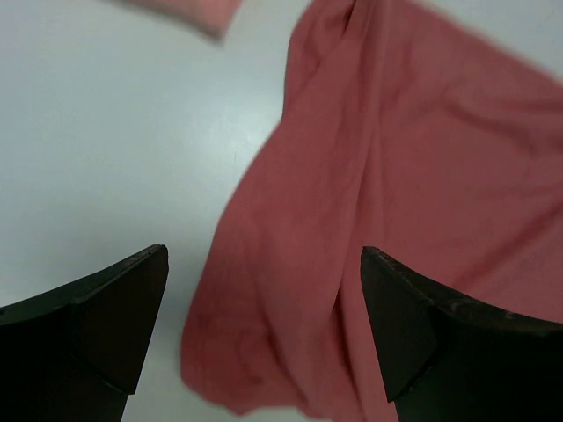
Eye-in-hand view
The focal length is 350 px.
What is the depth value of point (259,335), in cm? 31 cm
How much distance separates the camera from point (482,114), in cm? 33 cm
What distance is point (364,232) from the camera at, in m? 0.32 m
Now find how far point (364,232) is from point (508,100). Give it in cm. 20 cm
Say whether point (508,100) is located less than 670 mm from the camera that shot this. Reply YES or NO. YES
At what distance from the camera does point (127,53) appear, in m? 0.28 m
